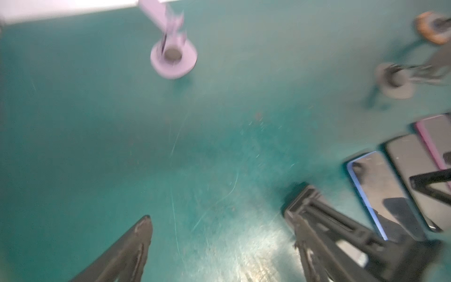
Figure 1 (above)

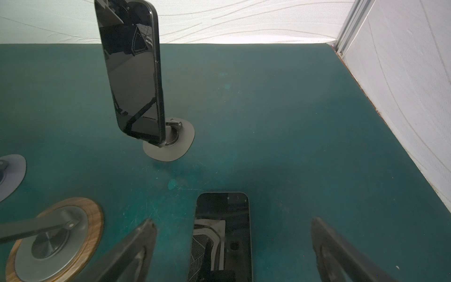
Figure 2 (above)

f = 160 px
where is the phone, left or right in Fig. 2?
left
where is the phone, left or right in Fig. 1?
right
